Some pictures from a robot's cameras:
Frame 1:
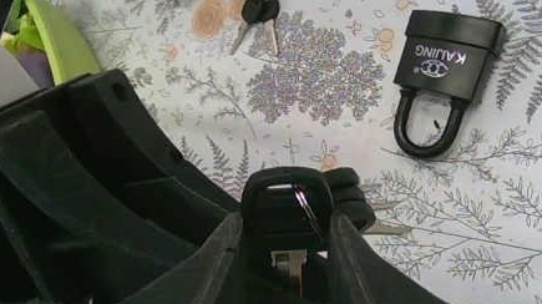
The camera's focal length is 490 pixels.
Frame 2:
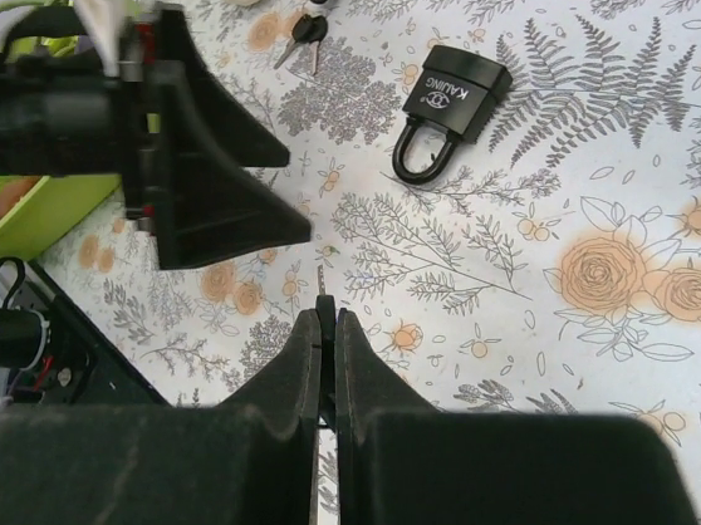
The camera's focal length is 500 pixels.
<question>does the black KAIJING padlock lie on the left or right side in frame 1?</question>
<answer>right</answer>
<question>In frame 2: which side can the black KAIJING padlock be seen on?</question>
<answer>right</answer>
